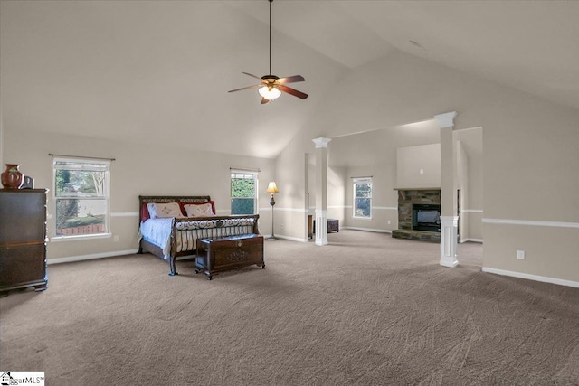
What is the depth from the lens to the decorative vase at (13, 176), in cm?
370.1
